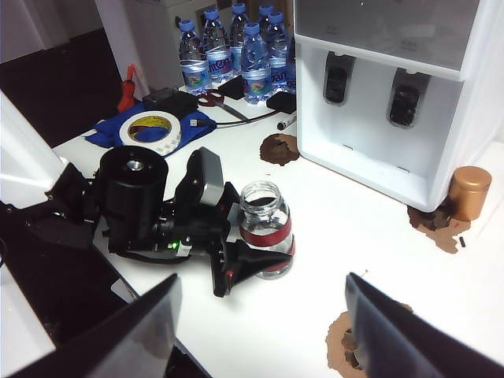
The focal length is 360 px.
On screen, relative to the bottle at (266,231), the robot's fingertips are lower.
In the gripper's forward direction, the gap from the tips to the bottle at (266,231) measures 25.9 cm.
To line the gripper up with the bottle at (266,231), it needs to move 1.5 cm right.
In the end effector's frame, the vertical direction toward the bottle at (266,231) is down.
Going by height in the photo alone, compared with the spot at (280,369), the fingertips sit higher.
